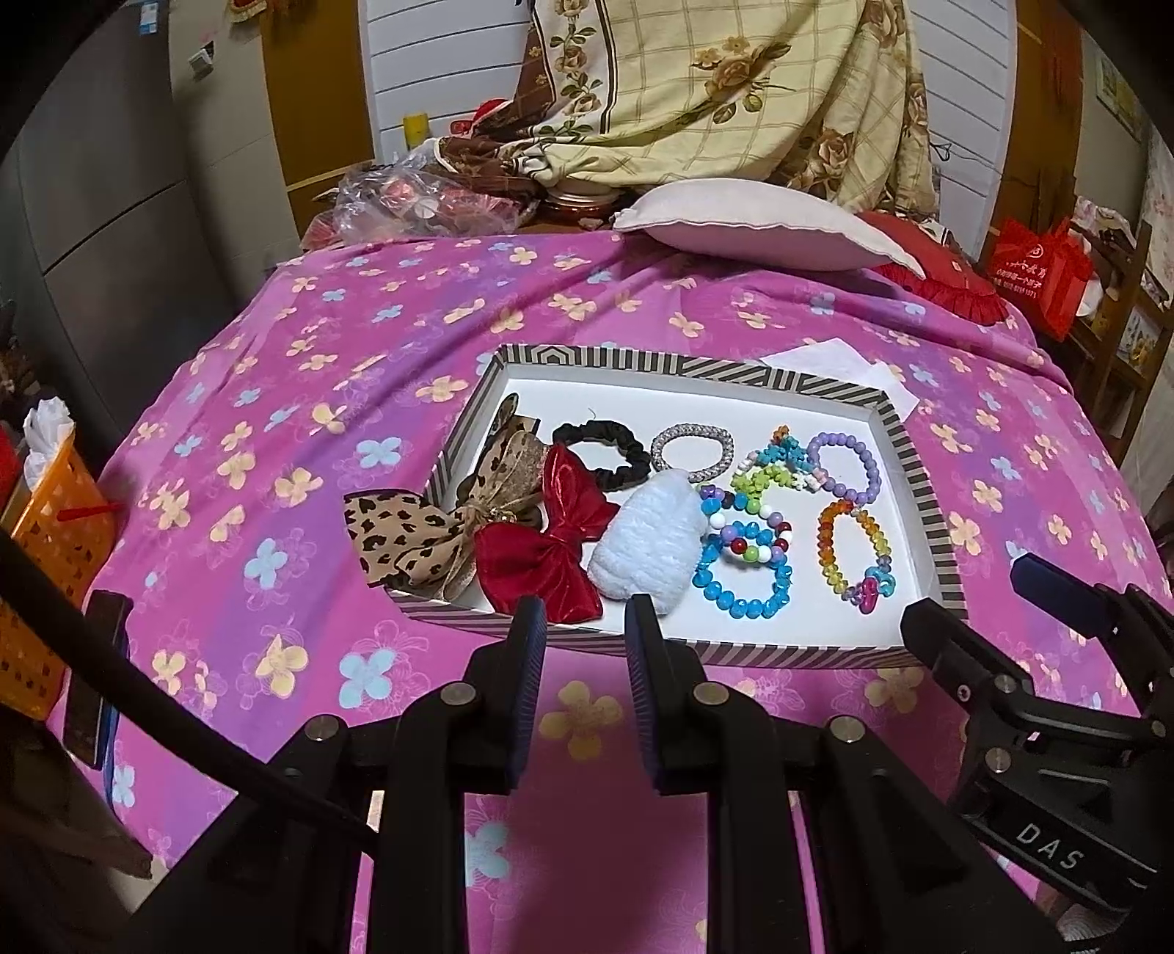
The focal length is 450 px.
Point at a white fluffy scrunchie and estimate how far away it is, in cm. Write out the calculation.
Position in the image: (662, 511)
Opposite edges: (611, 521), (699, 553)
Size in the image = √((699 − 611)² + (553 − 521)²) = 94 px
Physical size ≈ 4.7 cm
Depth = focal length × physical size / size in the image = 450 × 4.7 / 94 = 22.5 cm
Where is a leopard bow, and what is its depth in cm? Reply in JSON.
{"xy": [409, 544], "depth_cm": 21.4}
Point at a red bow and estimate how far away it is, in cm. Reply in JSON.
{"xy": [519, 561], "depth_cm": 22.9}
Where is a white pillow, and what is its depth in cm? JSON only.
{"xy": [743, 220], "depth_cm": 43.8}
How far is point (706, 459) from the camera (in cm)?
31.6
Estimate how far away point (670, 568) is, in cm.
21.2
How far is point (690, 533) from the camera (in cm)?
22.5
